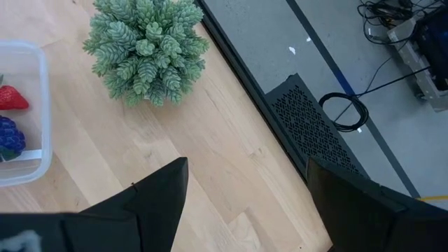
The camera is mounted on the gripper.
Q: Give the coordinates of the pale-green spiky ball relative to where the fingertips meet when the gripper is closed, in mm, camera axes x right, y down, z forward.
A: [-96, -107, 130]
